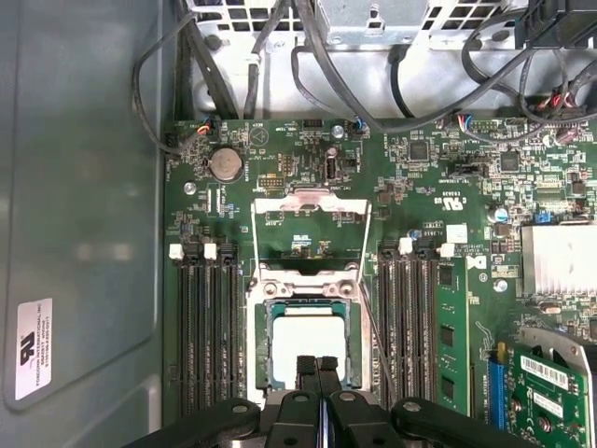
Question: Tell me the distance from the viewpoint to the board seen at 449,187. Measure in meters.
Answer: I'd say 0.23 meters.

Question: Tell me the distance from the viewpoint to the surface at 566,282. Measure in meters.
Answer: I'd say 0.22 meters.

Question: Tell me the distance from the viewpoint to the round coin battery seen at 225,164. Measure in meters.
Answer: I'd say 0.23 meters.

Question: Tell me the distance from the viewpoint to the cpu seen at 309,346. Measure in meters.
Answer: I'd say 0.22 meters.

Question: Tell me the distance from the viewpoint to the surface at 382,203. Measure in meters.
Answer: I'd say 0.23 meters.

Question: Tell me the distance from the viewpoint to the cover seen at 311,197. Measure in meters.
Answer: I'd say 0.22 meters.

